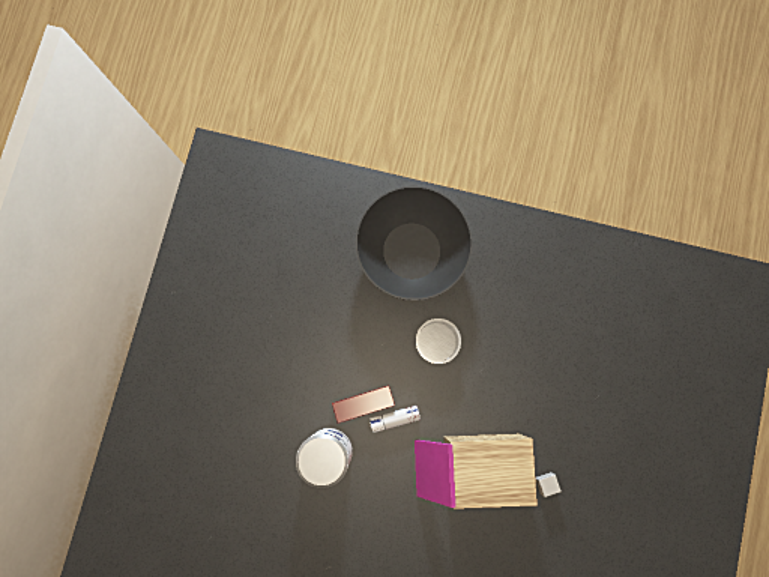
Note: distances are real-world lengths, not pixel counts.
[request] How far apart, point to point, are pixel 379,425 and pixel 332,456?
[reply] ~121 mm
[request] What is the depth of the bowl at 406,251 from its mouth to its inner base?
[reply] ~60 mm
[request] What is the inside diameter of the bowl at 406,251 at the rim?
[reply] ~160 mm
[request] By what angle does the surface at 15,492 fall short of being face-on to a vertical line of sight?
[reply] ~90 deg
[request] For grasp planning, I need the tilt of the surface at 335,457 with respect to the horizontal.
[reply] ~1 deg
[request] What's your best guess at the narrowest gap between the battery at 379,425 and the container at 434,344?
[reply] ~64 mm
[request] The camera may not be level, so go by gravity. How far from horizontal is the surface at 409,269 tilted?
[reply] ~1 deg
